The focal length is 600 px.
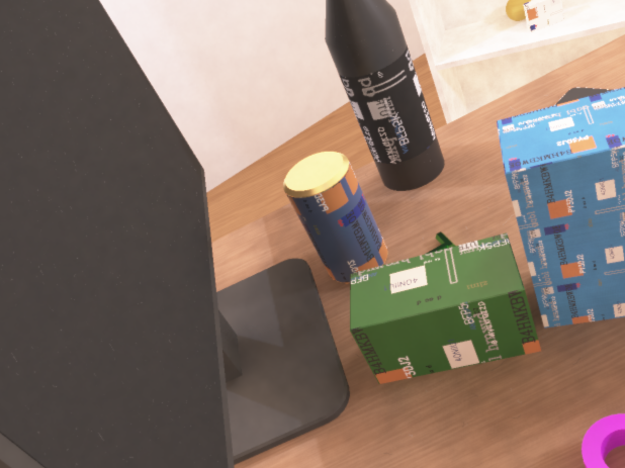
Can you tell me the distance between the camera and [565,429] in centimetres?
40.9

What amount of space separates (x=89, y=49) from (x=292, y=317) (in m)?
0.306

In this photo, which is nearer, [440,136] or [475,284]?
[475,284]

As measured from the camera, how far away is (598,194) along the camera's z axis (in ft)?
1.265

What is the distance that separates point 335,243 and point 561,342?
0.213 m

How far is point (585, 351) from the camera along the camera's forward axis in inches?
17.58

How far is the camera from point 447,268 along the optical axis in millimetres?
465

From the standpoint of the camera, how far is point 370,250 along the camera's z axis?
581 millimetres

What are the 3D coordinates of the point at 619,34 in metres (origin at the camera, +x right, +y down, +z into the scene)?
(0.824, -0.535, 1.609)

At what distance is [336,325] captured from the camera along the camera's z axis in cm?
56.8

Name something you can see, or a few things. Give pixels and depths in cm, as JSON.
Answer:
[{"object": "box", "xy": [442, 310], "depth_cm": 43.8}, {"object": "monitor", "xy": [123, 273], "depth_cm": 37.2}, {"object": "can", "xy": [335, 214], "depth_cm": 54.6}]

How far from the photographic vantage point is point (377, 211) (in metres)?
0.676

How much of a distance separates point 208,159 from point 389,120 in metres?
2.290

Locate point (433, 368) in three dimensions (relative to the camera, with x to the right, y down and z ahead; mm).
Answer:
(97, 108, 480)

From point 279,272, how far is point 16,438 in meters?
0.439

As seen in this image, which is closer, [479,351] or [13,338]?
[13,338]

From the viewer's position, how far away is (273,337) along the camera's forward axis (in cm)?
57.6
